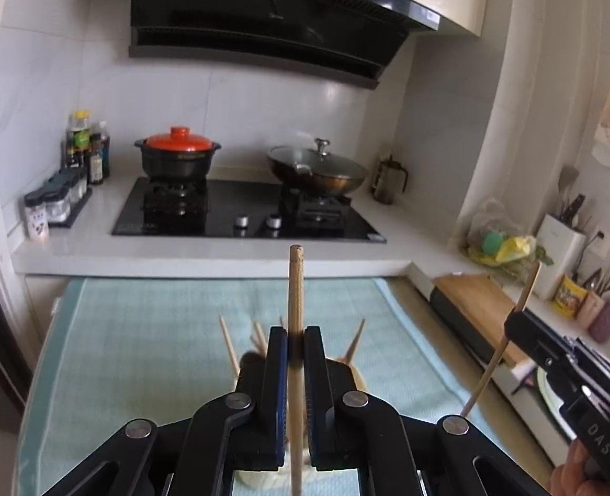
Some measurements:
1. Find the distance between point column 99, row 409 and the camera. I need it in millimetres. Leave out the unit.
365
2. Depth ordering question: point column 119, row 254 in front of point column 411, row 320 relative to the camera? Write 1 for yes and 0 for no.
1
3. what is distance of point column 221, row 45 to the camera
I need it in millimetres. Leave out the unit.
865
